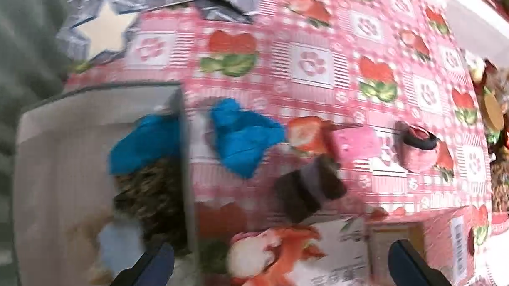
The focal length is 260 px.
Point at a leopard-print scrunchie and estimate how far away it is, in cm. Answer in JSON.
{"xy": [149, 193], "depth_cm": 22.3}
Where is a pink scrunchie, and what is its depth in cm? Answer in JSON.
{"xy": [418, 145], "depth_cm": 34.3}
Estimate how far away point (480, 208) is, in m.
0.398
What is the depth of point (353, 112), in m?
0.365
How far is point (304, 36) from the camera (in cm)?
37.5
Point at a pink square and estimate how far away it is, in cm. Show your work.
Pixel: (356, 144)
Edge pixels: (352, 127), (359, 159)
Size in the image = sqrt((359 - 352)^2 + (159 - 127)^2) = 33 px
Real size ≈ 4.4 cm
Depth = focal length * real size / size in the image = 260 * 4.4 / 33 = 34.7 cm
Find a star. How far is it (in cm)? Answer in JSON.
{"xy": [107, 30], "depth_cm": 27.7}
